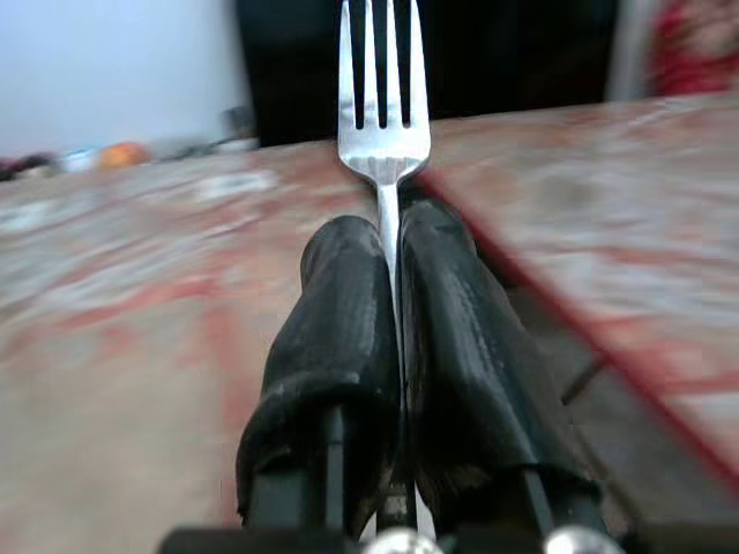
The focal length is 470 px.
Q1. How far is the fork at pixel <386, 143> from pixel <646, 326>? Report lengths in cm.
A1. approx 24.3 cm

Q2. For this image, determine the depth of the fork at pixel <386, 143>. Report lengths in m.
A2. The depth is 0.113 m.

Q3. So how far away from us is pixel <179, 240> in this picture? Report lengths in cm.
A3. 49.0 cm from the camera.

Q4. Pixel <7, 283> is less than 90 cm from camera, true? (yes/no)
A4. yes

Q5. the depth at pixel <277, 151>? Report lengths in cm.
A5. Roughly 84.3 cm from the viewpoint.

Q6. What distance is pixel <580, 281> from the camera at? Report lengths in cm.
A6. 32.9 cm.

